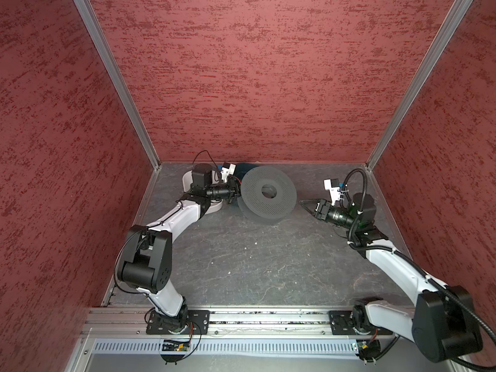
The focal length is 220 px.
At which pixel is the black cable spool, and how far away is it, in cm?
(267, 198), 74.4 cm
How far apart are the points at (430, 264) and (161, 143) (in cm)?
131.5
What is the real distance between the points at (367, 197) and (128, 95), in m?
1.01
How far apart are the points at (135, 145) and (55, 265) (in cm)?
60.2
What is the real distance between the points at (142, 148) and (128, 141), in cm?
14.0
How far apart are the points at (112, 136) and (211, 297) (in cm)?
73.0
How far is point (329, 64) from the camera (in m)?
0.85
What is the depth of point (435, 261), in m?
0.83
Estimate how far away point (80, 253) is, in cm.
73.5
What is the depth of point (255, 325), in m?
0.76
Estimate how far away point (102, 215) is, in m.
0.85
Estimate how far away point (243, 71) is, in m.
0.88
